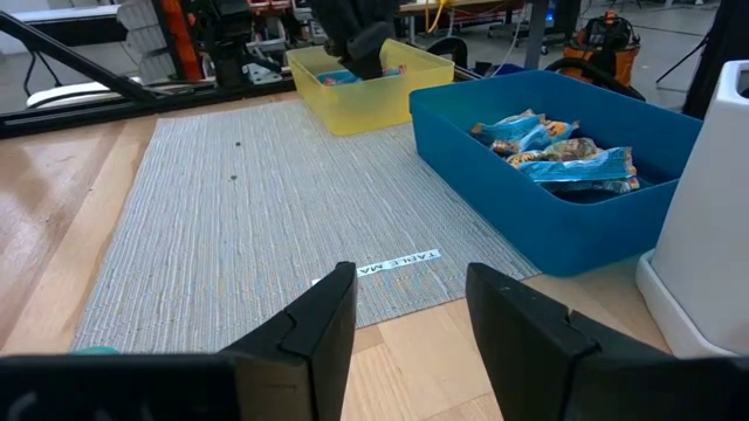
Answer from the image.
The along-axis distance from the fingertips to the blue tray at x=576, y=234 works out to 12.3 centimeters.
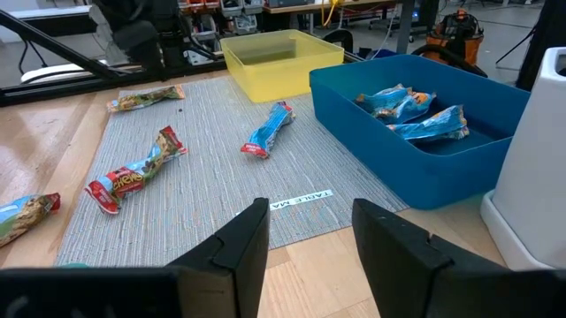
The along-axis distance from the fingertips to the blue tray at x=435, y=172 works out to 12.1 centimeters.
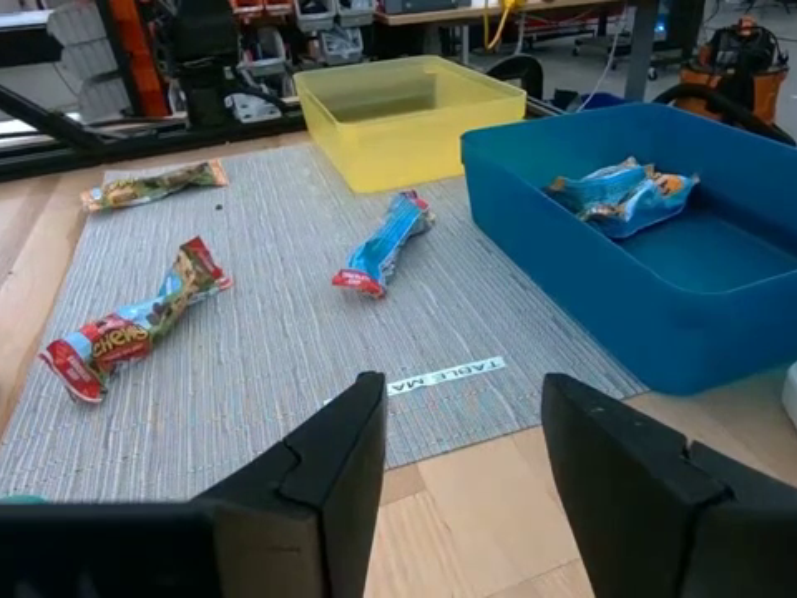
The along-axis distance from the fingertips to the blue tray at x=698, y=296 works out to 11.8 centimeters.
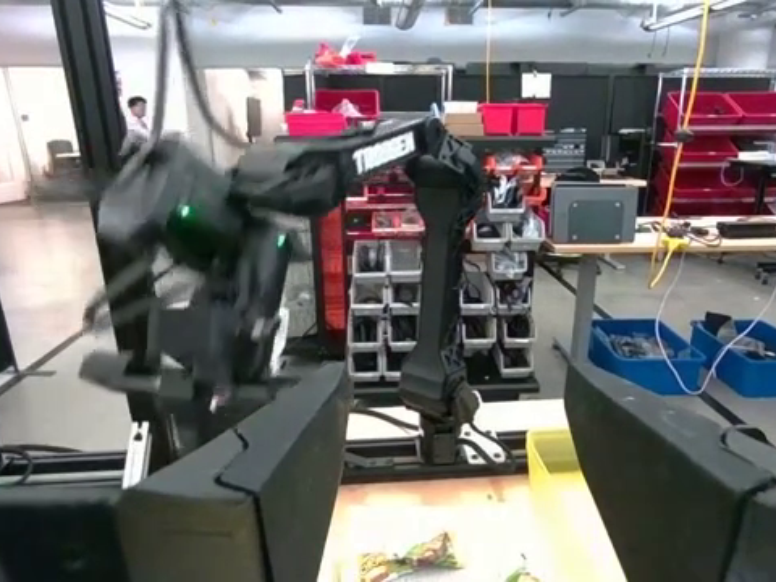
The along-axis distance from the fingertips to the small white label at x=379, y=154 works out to 39.4 centimeters.
